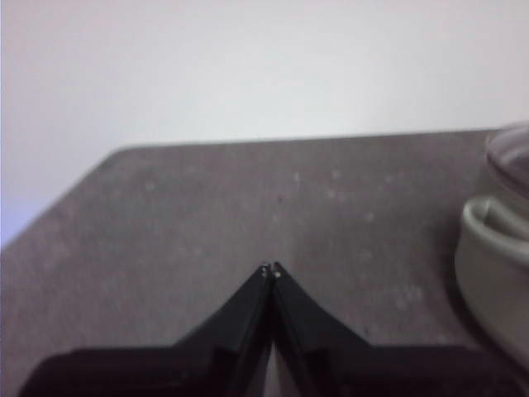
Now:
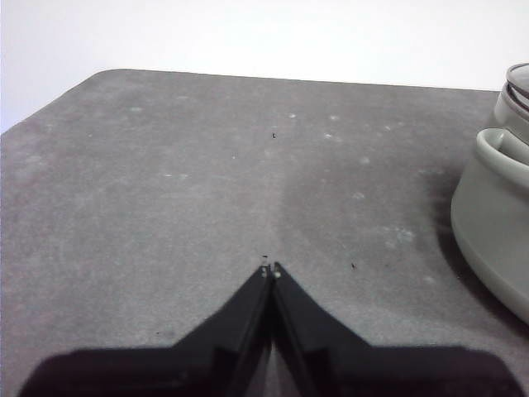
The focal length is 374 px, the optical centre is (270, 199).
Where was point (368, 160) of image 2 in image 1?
[372, 216]
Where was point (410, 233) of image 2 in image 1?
[419, 290]
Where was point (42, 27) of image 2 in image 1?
[60, 118]
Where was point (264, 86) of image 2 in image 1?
[268, 149]
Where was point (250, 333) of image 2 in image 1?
on the gripper
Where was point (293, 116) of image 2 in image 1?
[296, 177]
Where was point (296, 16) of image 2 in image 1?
[291, 84]
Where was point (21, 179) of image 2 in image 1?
[48, 268]
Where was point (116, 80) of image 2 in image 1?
[131, 158]
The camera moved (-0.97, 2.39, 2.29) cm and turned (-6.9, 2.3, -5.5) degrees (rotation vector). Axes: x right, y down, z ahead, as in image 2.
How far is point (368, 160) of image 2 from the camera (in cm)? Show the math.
Same point in image 1: (372, 216)
Lens distortion: small
Without the rotation = (372, 216) rotated by (6.9, -2.3, 5.5) degrees = (356, 180)
Disparity in y = 180 - 160 = 20 px
Pixels from centre = 180 - 199 = -19 px
Depth = (focal length * move down - pixels from centre * move ahead) / disparity = (374 * 2.39 - (-19) * 2.29) / 20 = (893.86 - (-43.51)) / 20 = 937.37 / 20 = 46.9 cm
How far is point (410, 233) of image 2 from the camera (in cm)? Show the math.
Same point in image 1: (419, 290)
Lens distortion: small
Without the rotation = (419, 290) rotated by (6.9, -2.3, 5.5) degrees = (392, 255)
Disparity in y = 255 - 233 = 22 px
Pixels from centre = 255 - 199 = 56 px
Depth = (focal length * move down - pixels from centre * move ahead) / disparity = (374 * 2.39 - 56 * 2.29) / 22 = (893.86 - 128.24) / 22 = 765.62 / 22 = 34.8 cm
